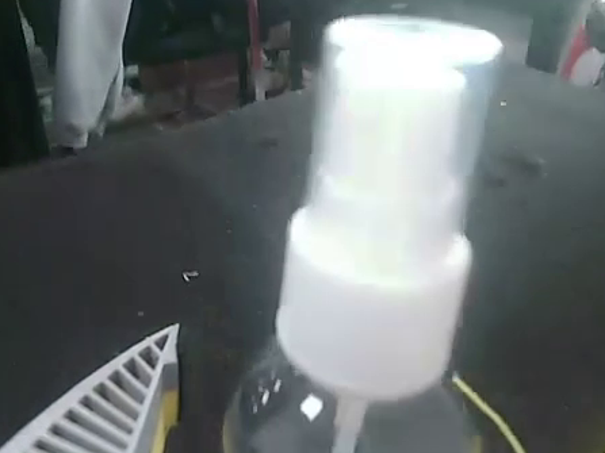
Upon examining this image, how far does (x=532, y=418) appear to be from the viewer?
0.205 m

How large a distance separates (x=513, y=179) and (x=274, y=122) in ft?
0.481

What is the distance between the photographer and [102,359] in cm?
21.9

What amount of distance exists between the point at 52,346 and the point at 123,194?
0.360 feet

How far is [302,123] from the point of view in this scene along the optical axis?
39.0 centimetres

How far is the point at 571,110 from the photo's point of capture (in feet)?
1.354

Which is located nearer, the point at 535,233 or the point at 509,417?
the point at 509,417

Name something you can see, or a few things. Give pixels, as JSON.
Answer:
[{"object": "clear plastic bottle", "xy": [302, 450]}]

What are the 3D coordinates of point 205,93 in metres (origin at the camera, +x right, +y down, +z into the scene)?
(-0.348, -0.474, 2.181)

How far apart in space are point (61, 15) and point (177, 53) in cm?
39.1

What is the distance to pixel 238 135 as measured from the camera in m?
0.374

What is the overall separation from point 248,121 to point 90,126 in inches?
56.32

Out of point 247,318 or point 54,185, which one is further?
point 54,185

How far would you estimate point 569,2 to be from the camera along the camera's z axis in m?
2.194

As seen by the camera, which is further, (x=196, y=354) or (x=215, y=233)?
(x=215, y=233)

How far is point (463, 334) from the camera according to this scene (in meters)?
0.236

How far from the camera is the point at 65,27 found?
154.6cm

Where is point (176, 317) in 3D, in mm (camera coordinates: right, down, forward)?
(-50, 36, 239)
